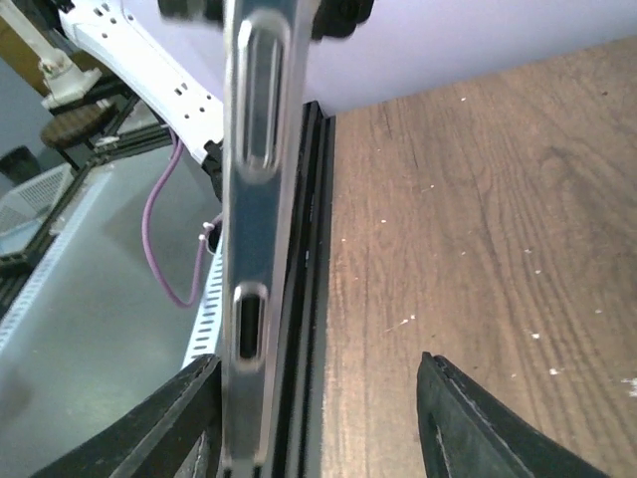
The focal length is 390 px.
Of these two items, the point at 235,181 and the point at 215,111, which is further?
the point at 215,111

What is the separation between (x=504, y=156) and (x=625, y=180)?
0.129 m

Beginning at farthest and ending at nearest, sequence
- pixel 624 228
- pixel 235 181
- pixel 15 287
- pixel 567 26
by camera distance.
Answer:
1. pixel 15 287
2. pixel 567 26
3. pixel 624 228
4. pixel 235 181

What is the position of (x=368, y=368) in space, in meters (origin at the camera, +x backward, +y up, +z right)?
(-0.373, -0.125, 0.050)

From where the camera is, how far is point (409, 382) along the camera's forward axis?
35.2 centimetres

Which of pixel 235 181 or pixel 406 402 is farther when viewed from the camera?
pixel 406 402

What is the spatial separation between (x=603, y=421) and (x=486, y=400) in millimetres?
307

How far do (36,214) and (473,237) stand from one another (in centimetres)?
140.4

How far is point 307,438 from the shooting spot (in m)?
0.353

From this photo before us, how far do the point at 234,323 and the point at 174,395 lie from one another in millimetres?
17

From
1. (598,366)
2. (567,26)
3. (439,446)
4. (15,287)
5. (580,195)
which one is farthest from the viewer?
(15,287)

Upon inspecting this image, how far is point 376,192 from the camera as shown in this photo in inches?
20.66

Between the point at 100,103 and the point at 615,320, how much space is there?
1420 millimetres

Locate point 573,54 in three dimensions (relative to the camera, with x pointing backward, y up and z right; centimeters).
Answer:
(-57.6, 27.7, 38.6)

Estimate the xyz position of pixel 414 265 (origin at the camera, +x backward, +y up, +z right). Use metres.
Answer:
(-0.432, -0.029, 0.109)

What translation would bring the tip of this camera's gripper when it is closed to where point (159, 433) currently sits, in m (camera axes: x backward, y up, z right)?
(0.036, 0.005, -0.026)

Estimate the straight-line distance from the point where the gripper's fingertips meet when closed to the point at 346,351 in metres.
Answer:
0.309

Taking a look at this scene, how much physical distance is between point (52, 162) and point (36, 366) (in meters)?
3.045

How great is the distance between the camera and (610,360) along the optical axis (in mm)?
310

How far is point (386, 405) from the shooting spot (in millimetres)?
346

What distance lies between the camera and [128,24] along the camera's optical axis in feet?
1.325

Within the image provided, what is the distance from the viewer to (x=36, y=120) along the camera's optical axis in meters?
3.275

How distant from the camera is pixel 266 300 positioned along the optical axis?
68 millimetres

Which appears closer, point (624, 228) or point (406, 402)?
point (406, 402)

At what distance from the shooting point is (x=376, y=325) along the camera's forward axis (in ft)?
1.313

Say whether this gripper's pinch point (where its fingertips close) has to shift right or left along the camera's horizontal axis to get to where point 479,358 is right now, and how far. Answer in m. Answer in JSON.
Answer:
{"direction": "right", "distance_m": 0.144}

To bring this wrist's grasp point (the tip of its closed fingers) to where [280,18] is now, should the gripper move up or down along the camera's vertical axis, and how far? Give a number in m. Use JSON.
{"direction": "up", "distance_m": 0.064}
